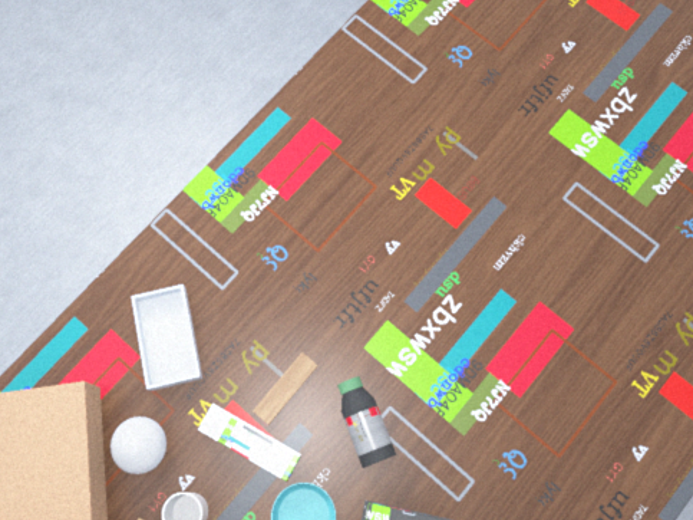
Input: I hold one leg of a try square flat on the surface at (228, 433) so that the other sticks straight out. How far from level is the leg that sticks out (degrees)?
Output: 90
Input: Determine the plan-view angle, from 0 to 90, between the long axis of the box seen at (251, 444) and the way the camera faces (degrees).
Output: 66
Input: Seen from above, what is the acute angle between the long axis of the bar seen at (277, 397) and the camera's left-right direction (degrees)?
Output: 50
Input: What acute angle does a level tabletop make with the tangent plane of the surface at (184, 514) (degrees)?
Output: 0
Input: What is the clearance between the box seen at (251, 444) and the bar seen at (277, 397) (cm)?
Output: 1.1
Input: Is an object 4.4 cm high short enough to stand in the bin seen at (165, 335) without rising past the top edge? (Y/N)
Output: N.
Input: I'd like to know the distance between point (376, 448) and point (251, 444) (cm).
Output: 15.2
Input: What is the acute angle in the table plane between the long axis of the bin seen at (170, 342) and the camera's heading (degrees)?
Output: 18
